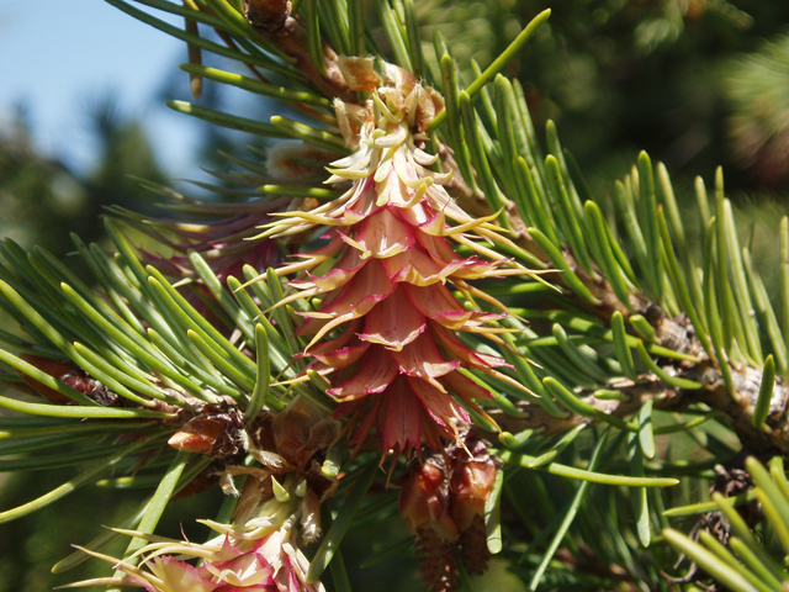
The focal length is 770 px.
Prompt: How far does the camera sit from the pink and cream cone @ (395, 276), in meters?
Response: 0.070 meters

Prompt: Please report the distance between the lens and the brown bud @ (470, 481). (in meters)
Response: 0.083 meters

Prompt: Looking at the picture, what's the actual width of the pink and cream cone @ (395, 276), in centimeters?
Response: 2.2 centimeters

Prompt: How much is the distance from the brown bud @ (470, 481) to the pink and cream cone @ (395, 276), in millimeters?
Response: 26 millimeters

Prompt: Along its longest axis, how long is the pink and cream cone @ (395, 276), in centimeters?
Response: 3.7 centimeters

